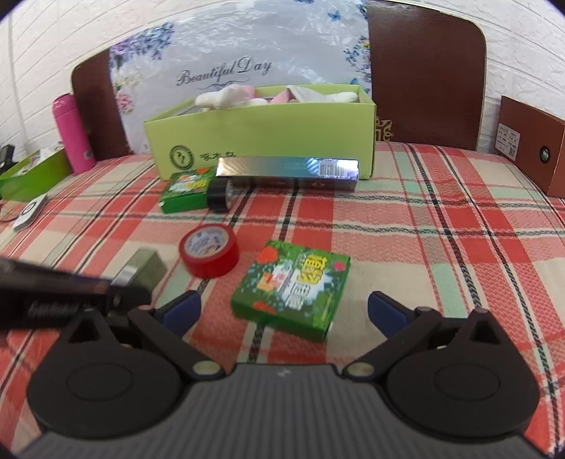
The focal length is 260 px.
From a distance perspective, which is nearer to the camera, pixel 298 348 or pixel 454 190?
pixel 298 348

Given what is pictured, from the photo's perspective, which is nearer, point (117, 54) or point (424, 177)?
point (424, 177)

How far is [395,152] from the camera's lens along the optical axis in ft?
1.111

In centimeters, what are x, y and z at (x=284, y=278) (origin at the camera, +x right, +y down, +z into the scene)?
(0.1, 3.0, 16.2)

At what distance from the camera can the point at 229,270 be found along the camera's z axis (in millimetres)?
194

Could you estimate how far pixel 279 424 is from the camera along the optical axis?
4.0cm

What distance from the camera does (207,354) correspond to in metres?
0.140

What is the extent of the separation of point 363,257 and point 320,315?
0.076 metres

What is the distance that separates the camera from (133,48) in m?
0.344

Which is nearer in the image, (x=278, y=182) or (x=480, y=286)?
(x=480, y=286)

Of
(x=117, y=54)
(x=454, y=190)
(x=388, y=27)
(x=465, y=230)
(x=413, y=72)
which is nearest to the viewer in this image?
(x=465, y=230)

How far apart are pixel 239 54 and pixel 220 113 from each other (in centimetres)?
17.7

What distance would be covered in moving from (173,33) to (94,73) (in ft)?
0.739

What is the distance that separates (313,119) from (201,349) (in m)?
0.227

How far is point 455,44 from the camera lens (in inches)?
10.62

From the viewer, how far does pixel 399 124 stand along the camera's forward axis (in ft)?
1.238

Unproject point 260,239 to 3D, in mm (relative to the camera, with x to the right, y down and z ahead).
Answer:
(-20, 8, 222)

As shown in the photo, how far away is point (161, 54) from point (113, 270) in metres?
0.384

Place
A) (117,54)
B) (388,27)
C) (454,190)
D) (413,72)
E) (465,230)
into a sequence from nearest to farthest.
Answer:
(465,230) → (454,190) → (388,27) → (413,72) → (117,54)

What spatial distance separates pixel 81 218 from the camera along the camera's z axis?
28.4cm

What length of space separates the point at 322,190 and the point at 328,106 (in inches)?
3.52

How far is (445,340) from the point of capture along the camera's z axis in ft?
0.245

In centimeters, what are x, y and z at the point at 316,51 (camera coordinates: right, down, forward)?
(4.9, -27.0, 33.0)
